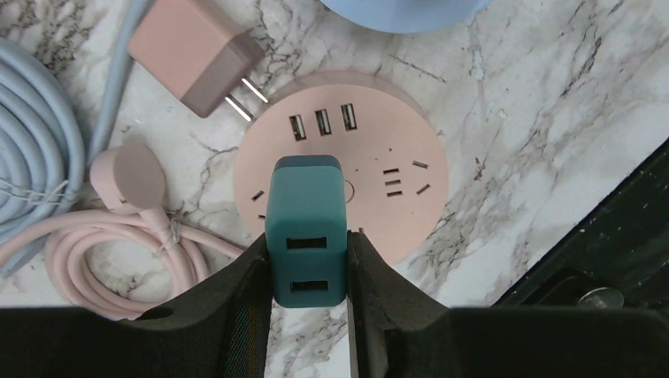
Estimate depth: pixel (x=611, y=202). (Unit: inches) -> 8.9
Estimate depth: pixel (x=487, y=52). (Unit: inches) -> 7.4
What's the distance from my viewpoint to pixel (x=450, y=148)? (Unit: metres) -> 0.212
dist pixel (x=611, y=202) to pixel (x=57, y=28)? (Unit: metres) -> 0.315
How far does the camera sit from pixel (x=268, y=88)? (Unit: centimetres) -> 19.8
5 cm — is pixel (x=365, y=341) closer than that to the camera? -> no
